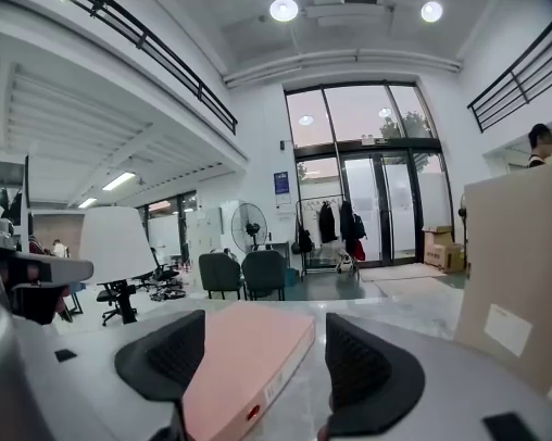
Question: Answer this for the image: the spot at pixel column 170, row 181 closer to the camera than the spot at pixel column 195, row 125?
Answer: No

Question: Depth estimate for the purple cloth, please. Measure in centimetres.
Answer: Not visible

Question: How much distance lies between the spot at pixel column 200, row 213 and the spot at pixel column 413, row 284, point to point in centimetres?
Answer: 410 centimetres

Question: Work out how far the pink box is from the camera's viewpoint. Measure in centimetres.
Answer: 18 centimetres

